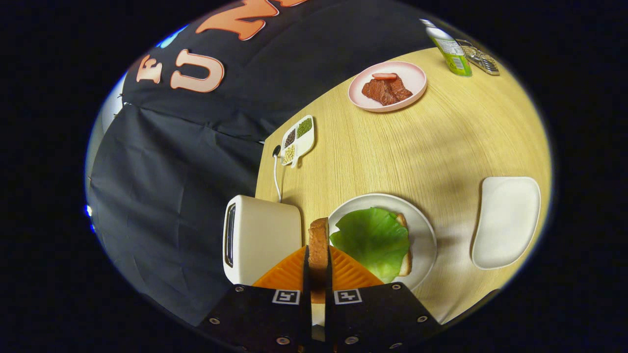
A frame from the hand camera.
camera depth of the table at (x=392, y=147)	0.259 meters
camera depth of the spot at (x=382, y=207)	0.225 meters
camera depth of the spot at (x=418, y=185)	0.206 meters
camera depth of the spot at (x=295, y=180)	0.451 meters
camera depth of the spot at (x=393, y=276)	0.167 meters
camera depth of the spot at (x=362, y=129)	0.324 meters
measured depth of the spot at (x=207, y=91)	0.527 meters
